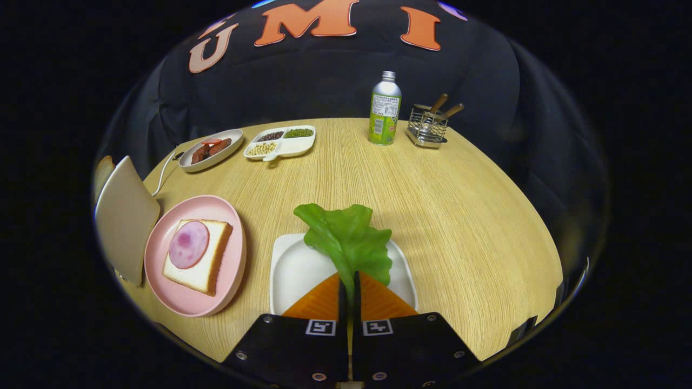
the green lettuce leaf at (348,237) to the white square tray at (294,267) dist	7.0 cm
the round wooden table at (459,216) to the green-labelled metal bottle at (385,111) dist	28.1 cm
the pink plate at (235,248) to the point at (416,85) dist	74.8 cm
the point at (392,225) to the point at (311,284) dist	13.4 cm
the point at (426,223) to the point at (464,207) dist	9.8 cm
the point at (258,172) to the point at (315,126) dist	27.4 cm
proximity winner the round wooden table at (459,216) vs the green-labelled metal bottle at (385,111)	The round wooden table
